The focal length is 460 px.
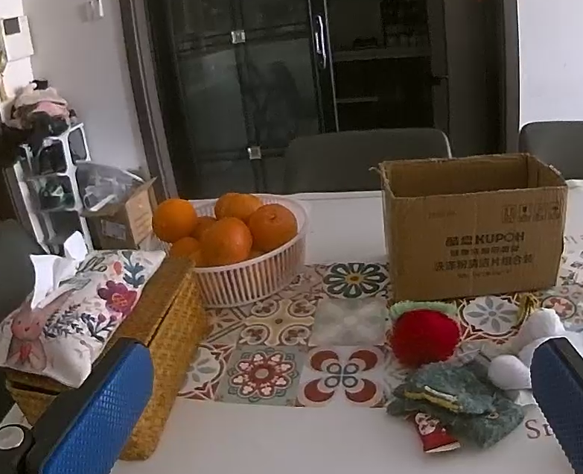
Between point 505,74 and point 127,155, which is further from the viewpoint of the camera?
point 127,155

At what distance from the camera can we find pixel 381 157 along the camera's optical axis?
961mm

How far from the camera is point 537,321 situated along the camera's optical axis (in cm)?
42.7

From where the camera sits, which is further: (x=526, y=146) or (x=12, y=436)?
(x=526, y=146)

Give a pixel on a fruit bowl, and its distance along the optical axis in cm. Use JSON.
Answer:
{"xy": [258, 279], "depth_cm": 63.3}

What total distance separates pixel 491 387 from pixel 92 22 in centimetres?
201.8

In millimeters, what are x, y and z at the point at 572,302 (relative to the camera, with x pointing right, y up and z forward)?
(370, -94, 524)

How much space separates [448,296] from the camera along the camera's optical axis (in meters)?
0.58

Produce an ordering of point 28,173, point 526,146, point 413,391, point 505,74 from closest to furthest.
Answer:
point 413,391 → point 526,146 → point 505,74 → point 28,173

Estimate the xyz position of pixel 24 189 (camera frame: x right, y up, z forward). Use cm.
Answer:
(-126.5, 20.2, 189.2)

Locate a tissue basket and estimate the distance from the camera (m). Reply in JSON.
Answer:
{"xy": [173, 344], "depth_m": 0.500}

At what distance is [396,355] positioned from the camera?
484 mm

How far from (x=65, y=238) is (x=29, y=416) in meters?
1.79

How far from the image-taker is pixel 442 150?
0.93 metres

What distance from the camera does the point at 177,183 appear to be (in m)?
2.11

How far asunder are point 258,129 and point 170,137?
42.5 cm

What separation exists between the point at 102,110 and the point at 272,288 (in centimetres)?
162.5

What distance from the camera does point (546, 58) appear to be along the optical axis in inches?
57.06

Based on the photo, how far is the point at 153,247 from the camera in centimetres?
70.3
